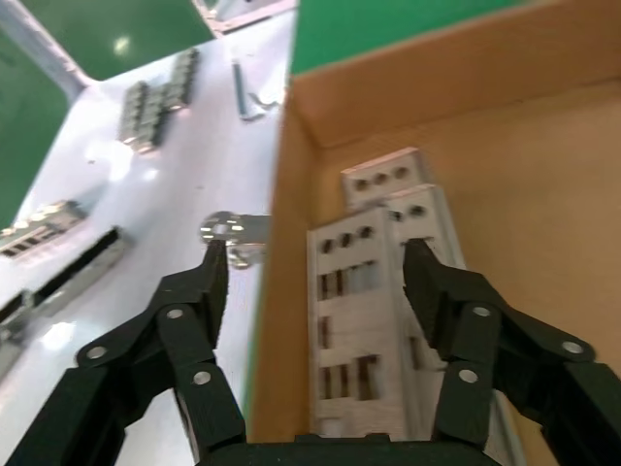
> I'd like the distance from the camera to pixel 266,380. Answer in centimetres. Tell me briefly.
Looks like 16.3 cm.
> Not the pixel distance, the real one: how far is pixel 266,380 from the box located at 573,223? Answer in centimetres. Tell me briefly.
Around 15.0 cm, point to point.
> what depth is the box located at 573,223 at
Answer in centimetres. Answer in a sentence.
It's roughly 19.2 cm from the lens.
